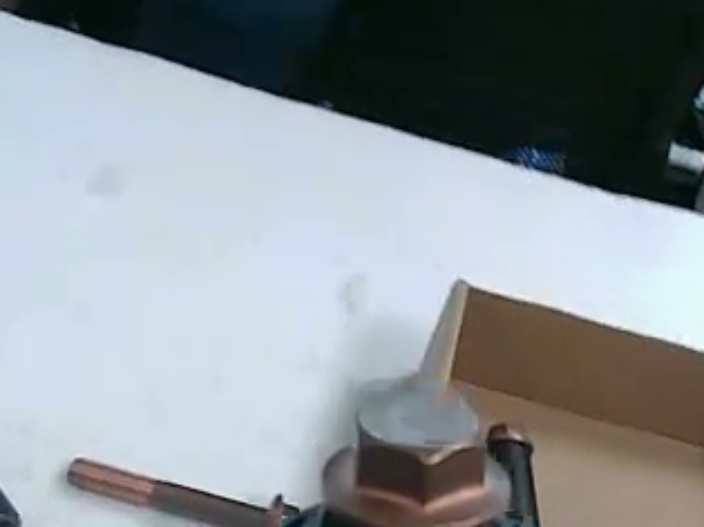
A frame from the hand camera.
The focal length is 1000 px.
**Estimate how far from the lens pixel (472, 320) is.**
36 cm

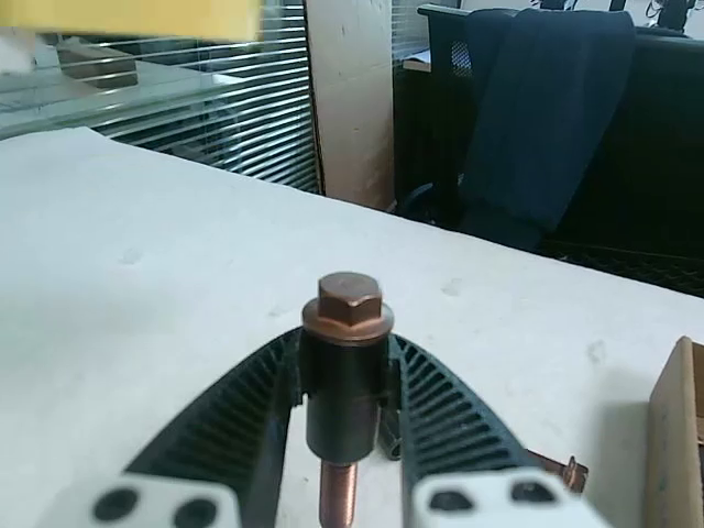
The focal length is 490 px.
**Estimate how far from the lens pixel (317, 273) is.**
39 cm

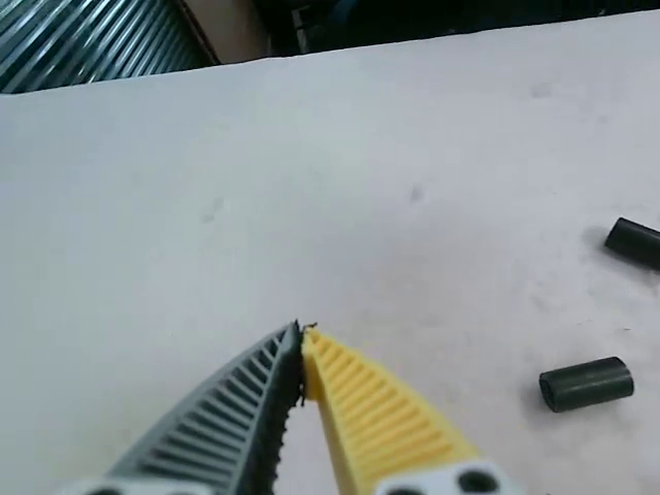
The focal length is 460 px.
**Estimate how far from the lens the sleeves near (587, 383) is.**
20 cm

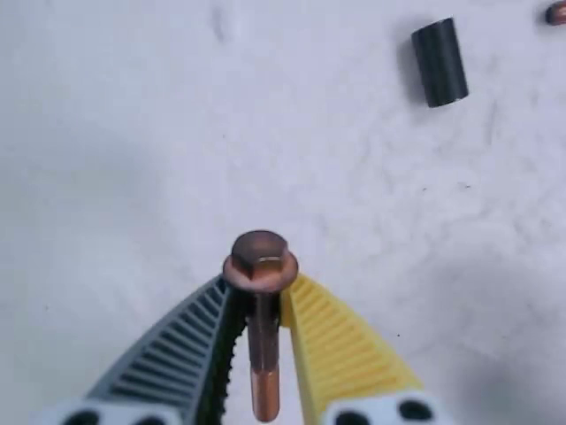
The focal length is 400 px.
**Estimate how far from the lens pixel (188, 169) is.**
21 cm

